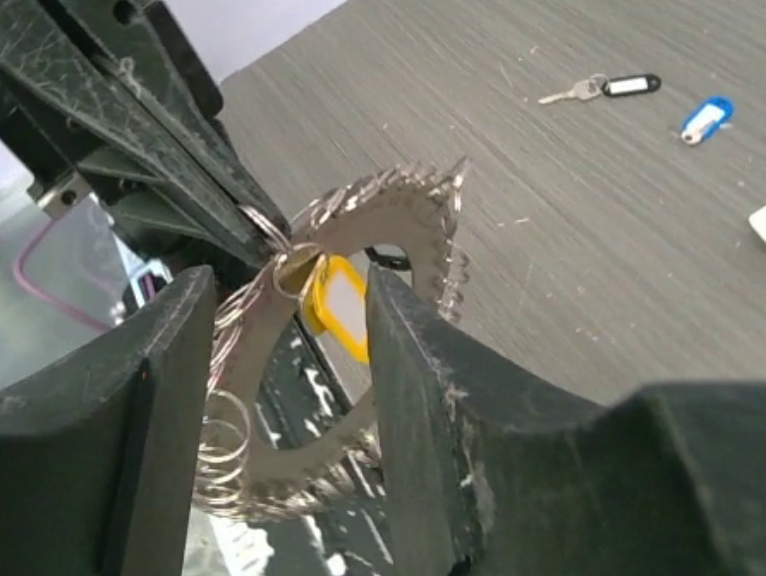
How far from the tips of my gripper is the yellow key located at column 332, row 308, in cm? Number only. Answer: 6.2
